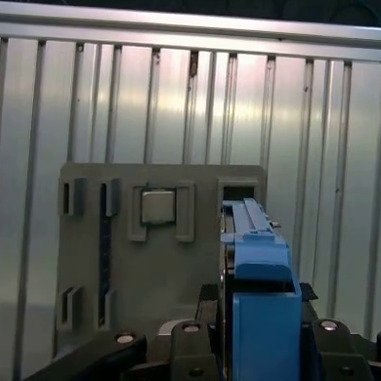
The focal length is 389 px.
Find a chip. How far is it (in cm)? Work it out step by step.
Location: (156, 205)
Edges: (141, 206), (175, 206)
Apparent span = 175 - 141 = 34 px
Physical span ≈ 3.2 cm
Depth = focal length · physical span / apparent span = 389 · 3.2 / 34 = 36.6 cm
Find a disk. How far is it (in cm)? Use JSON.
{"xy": [259, 303], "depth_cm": 11.8}
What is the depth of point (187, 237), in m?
0.380
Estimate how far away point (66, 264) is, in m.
0.390
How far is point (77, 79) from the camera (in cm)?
40.6
